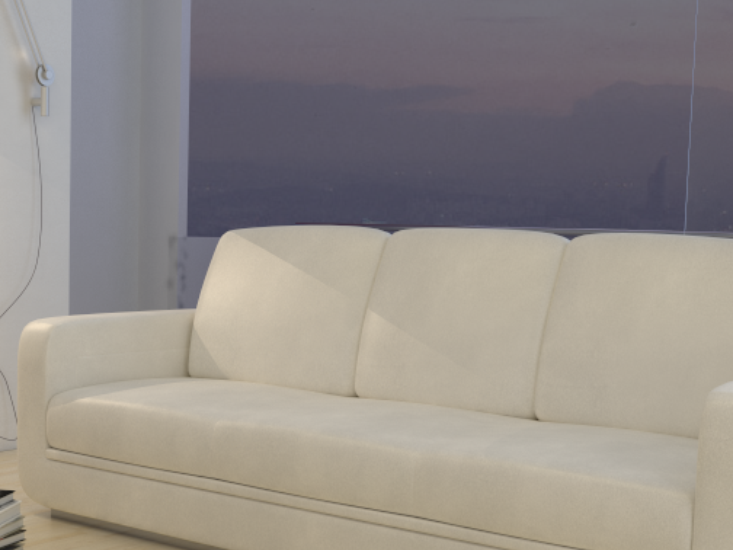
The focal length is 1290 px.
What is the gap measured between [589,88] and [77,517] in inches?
330

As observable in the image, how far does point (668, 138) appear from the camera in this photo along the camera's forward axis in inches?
443

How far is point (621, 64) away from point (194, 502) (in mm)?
8679

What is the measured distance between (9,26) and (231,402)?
6.41ft

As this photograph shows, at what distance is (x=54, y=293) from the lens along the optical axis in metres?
4.84

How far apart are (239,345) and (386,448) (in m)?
1.08

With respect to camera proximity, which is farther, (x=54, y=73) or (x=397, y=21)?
(x=397, y=21)

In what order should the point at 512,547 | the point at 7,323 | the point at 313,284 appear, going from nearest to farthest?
the point at 512,547
the point at 313,284
the point at 7,323

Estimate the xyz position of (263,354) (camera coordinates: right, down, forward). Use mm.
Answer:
(-307, 237, 3843)

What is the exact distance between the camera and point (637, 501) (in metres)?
2.57

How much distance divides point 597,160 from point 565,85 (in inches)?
27.5

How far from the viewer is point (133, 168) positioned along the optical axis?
7739 millimetres

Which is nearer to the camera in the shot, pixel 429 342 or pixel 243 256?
pixel 429 342

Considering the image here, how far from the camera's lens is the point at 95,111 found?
748 centimetres

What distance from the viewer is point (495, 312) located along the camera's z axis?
3443 mm

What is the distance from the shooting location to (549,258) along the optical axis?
3448 mm

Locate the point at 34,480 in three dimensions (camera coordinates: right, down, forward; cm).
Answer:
(-96, 59, 364)

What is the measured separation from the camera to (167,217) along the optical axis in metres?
7.65

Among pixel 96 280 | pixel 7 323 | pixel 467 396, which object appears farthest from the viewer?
pixel 96 280

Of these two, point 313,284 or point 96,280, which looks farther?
point 96,280

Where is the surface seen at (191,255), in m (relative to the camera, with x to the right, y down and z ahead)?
(-1.05, -0.12, 7.70)

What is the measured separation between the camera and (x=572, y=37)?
11165mm

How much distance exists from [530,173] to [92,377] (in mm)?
7831
